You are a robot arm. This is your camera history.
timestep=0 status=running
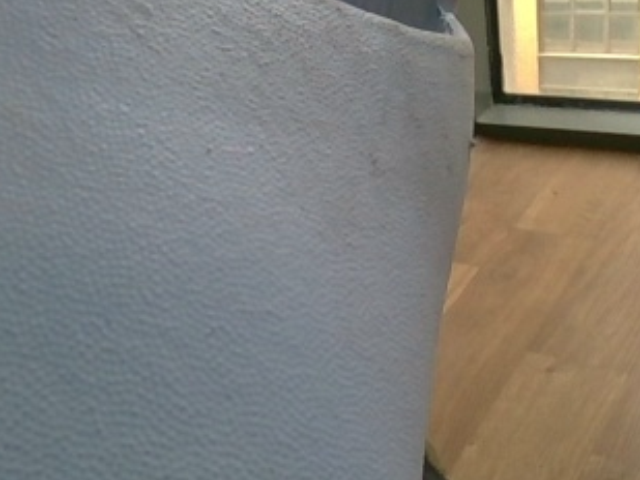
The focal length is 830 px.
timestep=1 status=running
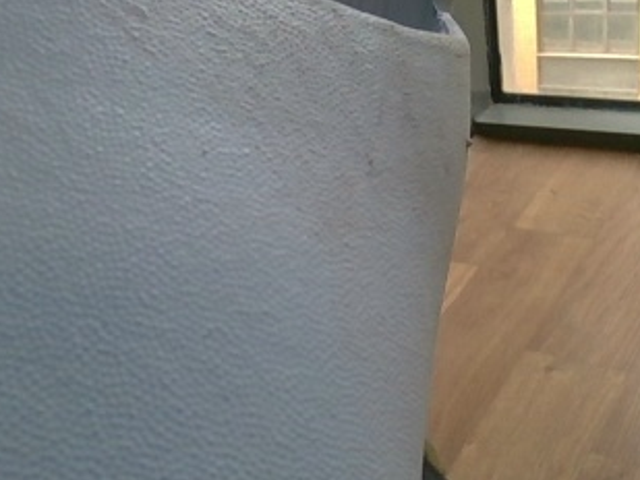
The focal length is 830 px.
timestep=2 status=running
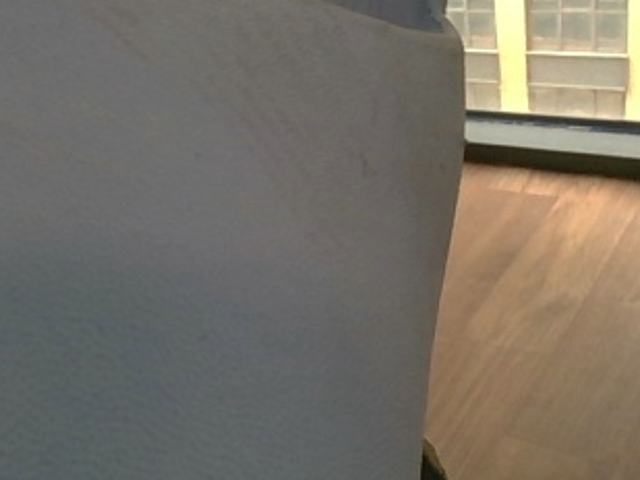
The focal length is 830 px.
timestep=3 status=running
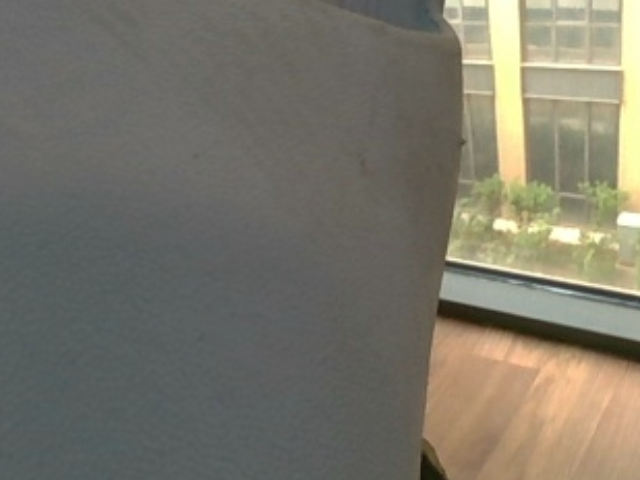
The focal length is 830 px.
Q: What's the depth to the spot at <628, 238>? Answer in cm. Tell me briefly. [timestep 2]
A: It's roughly 98.2 centimeters from the lens.
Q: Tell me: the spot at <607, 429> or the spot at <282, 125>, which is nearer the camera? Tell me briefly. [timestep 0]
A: Should be the spot at <282, 125>.
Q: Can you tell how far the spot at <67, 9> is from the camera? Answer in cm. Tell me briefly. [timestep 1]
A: The spot at <67, 9> sits about 6.8 centimeters away.
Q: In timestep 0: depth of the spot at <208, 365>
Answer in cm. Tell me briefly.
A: Depth: 6.6 centimeters.
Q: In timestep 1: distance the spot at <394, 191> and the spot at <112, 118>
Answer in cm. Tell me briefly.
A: About 2.7 centimeters.
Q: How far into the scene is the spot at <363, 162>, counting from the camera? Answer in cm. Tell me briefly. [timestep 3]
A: The spot at <363, 162> sits about 8.1 centimeters away.
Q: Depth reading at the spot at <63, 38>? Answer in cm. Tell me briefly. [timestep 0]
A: Roughly 6.8 centimeters.
